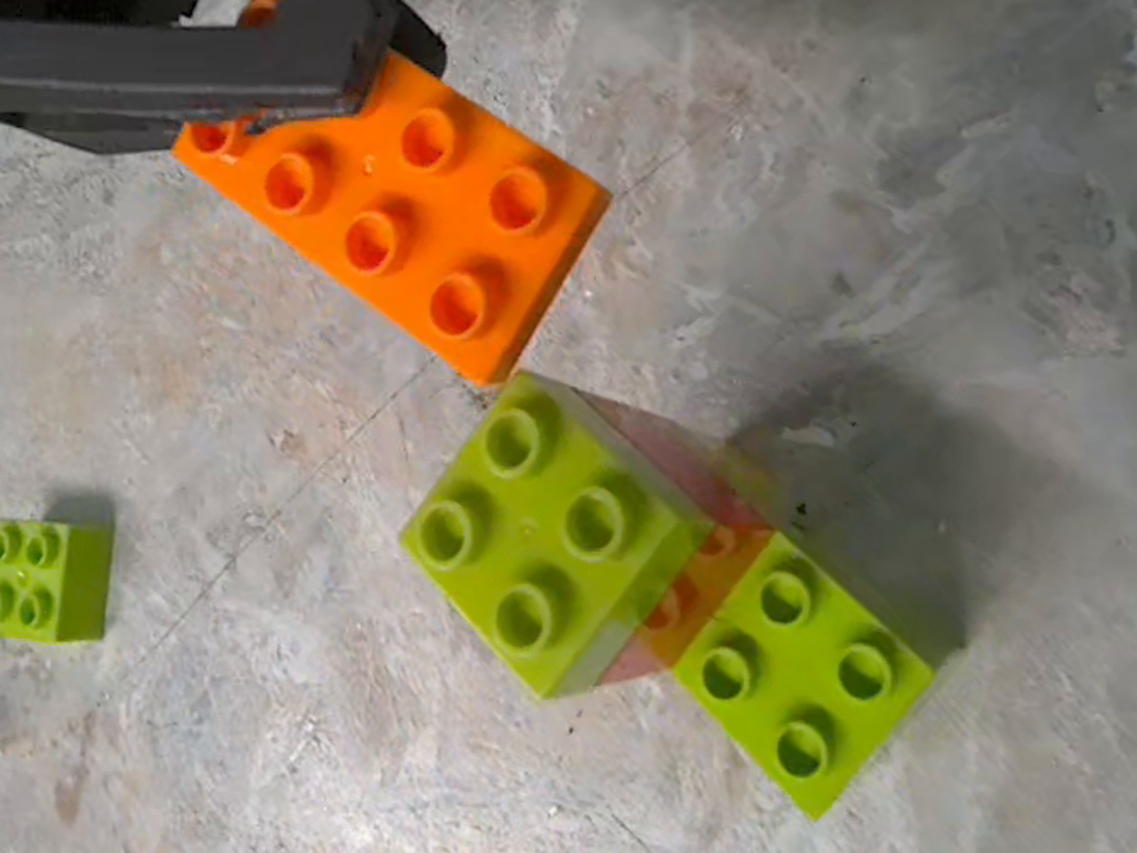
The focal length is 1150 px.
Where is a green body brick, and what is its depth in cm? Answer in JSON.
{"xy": [805, 678], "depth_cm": 19.5}
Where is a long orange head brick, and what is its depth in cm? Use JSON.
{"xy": [421, 201], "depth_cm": 16.0}
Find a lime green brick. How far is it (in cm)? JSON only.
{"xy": [557, 535], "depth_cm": 16.6}
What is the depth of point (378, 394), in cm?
30.8
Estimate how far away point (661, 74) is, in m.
0.286
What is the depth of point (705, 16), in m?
0.283
